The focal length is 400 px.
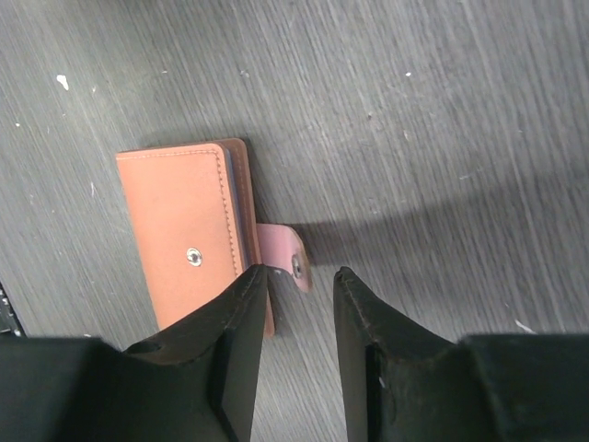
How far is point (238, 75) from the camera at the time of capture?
0.586 ft

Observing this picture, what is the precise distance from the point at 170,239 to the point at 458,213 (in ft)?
0.45

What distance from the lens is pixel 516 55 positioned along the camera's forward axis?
12.7 centimetres

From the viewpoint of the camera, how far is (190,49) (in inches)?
7.38

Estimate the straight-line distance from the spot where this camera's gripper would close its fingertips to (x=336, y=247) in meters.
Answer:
0.04

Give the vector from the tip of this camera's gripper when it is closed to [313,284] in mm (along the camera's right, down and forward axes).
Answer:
(8, 11, 42)

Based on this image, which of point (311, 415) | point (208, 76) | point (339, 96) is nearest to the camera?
point (339, 96)

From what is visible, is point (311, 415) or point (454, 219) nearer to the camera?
point (454, 219)

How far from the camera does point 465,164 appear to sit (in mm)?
143

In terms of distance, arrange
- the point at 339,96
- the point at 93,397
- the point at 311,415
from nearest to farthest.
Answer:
1. the point at 93,397
2. the point at 339,96
3. the point at 311,415

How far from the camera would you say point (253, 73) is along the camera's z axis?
0.17 meters

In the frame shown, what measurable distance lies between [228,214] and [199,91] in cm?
6.3

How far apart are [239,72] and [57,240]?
7.90 inches

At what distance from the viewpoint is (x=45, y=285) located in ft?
1.04

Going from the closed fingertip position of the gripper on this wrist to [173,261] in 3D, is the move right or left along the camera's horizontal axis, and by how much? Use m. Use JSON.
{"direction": "left", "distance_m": 0.063}

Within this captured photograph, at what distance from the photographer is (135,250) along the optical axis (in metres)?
0.25

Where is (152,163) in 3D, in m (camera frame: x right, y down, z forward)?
(-0.068, -0.027, 0.192)

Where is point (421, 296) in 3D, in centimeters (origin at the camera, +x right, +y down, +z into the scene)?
(5.4, 3.2, 16.6)

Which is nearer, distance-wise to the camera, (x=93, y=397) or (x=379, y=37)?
(x=93, y=397)

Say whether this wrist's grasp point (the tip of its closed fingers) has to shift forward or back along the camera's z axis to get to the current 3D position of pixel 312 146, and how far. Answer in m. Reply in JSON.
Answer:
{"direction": "forward", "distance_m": 0.022}

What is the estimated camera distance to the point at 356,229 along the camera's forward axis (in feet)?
0.56

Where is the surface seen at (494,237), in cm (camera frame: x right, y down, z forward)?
(7.4, 0.6, 14.5)

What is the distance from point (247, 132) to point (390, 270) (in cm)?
9.0

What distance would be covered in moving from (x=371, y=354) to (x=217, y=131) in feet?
0.49

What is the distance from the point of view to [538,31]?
0.12 metres

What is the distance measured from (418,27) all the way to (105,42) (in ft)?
0.54
